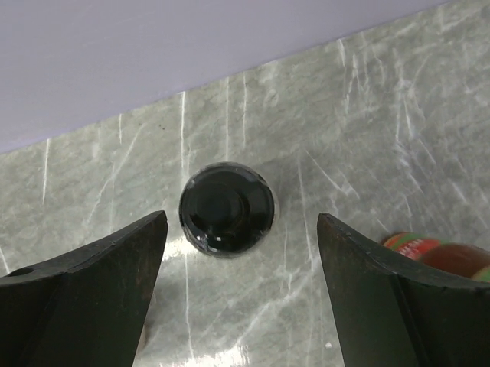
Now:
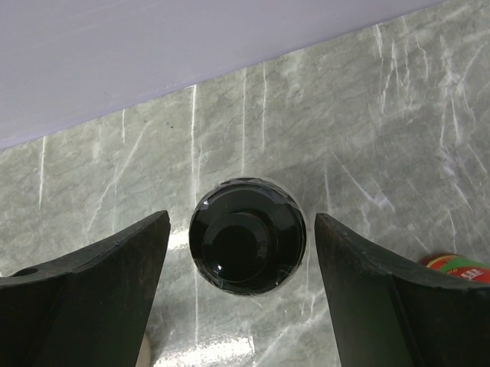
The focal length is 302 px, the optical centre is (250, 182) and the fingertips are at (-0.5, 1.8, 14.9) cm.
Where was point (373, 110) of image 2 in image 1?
[338, 111]
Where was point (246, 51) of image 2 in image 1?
[230, 62]
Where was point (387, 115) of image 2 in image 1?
[351, 116]
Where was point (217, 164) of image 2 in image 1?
[204, 161]
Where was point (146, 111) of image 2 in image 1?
[141, 115]
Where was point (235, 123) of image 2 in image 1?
[219, 124]
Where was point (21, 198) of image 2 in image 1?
[26, 195]
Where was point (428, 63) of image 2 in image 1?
[384, 71]
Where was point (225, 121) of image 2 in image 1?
[211, 123]
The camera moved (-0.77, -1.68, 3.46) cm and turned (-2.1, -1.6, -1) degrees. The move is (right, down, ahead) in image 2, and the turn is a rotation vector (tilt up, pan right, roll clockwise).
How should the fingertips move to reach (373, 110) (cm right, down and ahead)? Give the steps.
Same point in image 1: (338, 111)
Lens distortion: small
Without the rotation = (338, 111) rotated by (2.1, 1.6, 1) degrees = (349, 100)
Shift in x = 349 - 373 = -24 px
Pixels from centre = 349 - 250 = 99 px
Depth = (focal length * move right - pixels from centre * move ahead) / shift = (302 * (-0.77) - 99 * 3.46) / (-24) = (-232.54 - 342.54) / (-24) = -575.08 / (-24) = 24.0 cm
Right of the camera = (x - centre x) * depth / focal length = (373 - 250) * 24.0 / 302 = 9.8 cm
Down from the camera = (y - centre y) * depth / focal length = (110 - 182) * 24.0 / 302 = -5.7 cm
From the fingertips = (right, down, depth) - fingertips = (9.8, -5.7, 24.0) - (-0.5, 1.8, 14.9) = (10.3, -7.5, 9.1) cm
Would the fingertips close on that exact spot? no
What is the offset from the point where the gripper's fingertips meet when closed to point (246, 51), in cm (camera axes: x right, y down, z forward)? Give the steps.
Same point in image 1: (230, 62)
Lens distortion: small
Without the rotation = (230, 62) rotated by (2.1, 1.6, 1) degrees = (240, 49)
Shift in x = 240 - 246 = -6 px, too small to triangulate
Estimated depth ~ 25.7 cm
Right of the camera = (x - centre x) * depth / focal length = (246 - 250) * 25.7 / 302 = -0.3 cm
Down from the camera = (y - centre y) * depth / focal length = (51 - 182) * 25.7 / 302 = -11.1 cm
From the fingertips = (right, down, depth) - fingertips = (-0.3, -11.1, 25.7) - (-0.5, 1.8, 14.9) = (0.2, -12.9, 10.8) cm
Would the fingertips close on that exact spot? no
